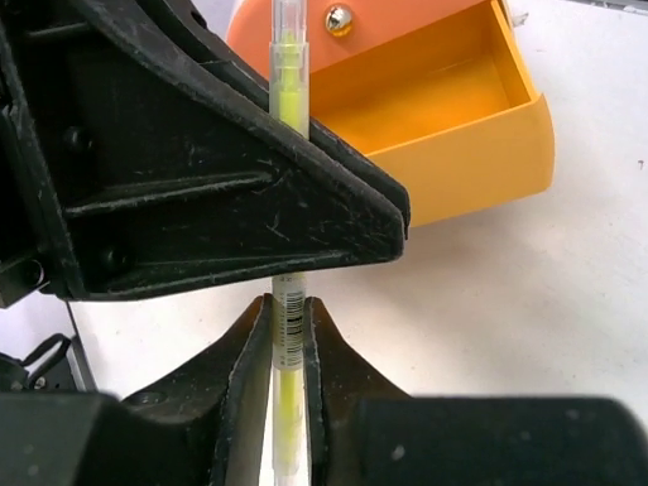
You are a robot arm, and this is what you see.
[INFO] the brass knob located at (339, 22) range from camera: 349 millimetres
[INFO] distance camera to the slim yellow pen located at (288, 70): 125 millimetres
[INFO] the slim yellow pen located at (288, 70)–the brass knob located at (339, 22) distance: 251 millimetres
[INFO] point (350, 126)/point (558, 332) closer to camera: point (558, 332)
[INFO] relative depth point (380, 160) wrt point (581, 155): -141 millimetres
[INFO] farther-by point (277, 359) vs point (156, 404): 79 millimetres
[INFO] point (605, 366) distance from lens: 349 millimetres
